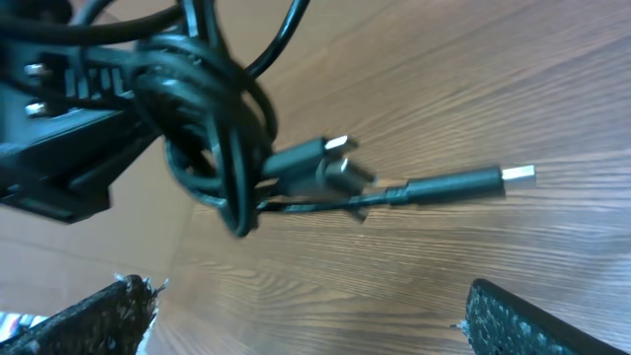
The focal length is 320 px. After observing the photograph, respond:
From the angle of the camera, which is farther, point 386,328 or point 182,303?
point 182,303

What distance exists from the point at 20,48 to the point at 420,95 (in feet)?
1.47

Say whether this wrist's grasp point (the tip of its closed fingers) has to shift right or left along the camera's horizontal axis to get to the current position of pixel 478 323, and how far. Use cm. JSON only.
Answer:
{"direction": "right", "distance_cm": 4.7}

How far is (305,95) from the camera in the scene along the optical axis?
0.74 meters

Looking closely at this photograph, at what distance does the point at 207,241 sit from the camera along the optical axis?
0.83m

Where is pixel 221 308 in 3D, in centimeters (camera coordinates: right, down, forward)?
(-18.8, 27.2, 65.7)

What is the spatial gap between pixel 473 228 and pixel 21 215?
956 millimetres

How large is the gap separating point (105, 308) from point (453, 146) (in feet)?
1.31

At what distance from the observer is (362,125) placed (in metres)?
0.55

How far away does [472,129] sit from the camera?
387mm

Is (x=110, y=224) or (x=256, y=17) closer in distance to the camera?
(x=256, y=17)

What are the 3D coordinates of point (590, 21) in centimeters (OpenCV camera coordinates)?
(29.2, -16.3, 33.4)

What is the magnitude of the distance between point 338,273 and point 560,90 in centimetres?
34.3

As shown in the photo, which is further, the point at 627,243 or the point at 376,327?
the point at 376,327

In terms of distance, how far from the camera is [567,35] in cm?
34.6

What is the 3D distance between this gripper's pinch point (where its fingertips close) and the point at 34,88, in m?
0.14

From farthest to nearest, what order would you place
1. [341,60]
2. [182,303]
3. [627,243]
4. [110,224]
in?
[110,224] > [182,303] > [341,60] > [627,243]

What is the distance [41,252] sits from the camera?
2.519 feet

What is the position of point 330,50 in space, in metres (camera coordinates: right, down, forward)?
(0.042, -0.289, 0.737)

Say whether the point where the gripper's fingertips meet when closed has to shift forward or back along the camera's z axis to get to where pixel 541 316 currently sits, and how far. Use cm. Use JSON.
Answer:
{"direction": "back", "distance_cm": 2.5}

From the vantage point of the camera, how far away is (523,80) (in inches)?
14.31

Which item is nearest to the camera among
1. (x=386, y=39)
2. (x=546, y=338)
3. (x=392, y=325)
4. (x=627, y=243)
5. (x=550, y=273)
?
(x=546, y=338)

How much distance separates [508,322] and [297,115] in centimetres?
68.5

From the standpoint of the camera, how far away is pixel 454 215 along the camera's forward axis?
14.30 inches

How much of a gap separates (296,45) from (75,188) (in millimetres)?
732

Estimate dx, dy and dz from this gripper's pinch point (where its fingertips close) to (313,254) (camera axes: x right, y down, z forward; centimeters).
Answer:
(0.1, 9.1, 41.7)

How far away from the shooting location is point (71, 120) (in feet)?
0.42
